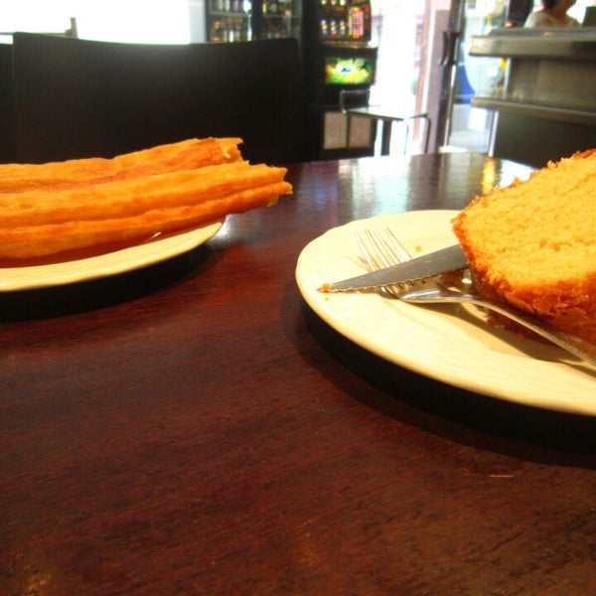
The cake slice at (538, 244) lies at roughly 466 millimetres from the camera.
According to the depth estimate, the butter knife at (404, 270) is 464 millimetres from the camera.
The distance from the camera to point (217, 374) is 432 millimetres.
